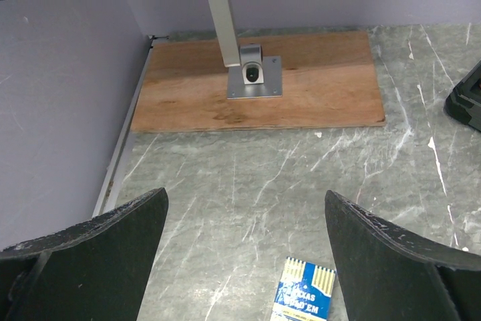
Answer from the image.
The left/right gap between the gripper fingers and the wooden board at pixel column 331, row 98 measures 133 mm to the right.
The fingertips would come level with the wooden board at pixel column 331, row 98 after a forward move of 323 mm.
